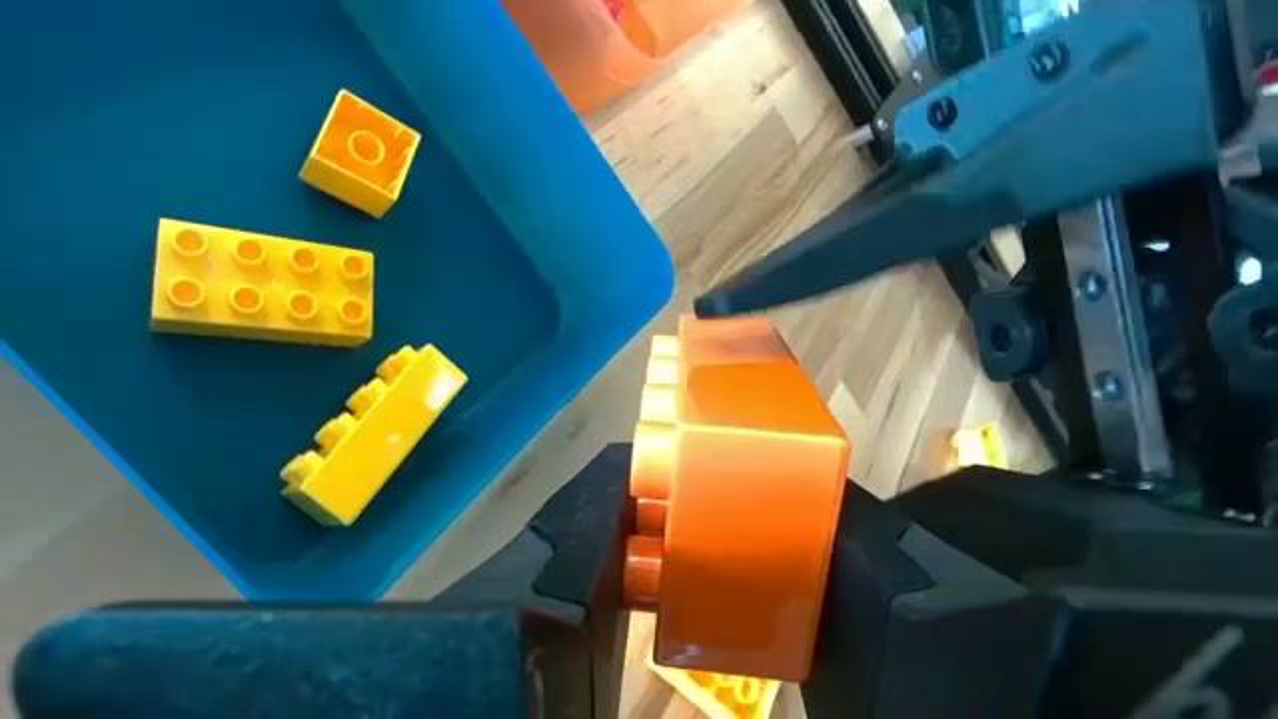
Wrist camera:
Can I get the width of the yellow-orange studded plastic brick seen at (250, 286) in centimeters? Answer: 3.4
